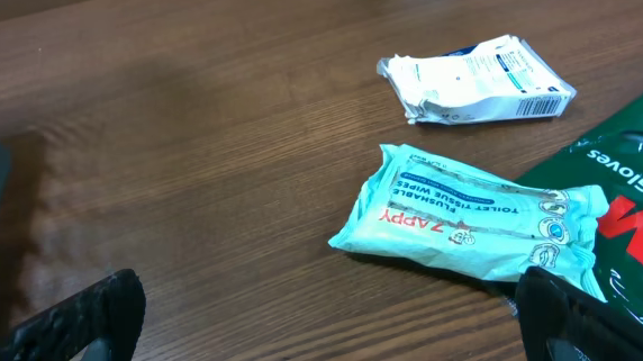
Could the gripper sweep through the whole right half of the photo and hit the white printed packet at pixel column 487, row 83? Yes.
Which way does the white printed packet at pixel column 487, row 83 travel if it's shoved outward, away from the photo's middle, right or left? Right.
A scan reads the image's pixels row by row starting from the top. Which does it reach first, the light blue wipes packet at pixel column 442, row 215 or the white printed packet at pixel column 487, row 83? The white printed packet.
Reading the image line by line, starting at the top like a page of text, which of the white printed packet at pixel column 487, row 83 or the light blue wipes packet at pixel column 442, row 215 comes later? The light blue wipes packet.
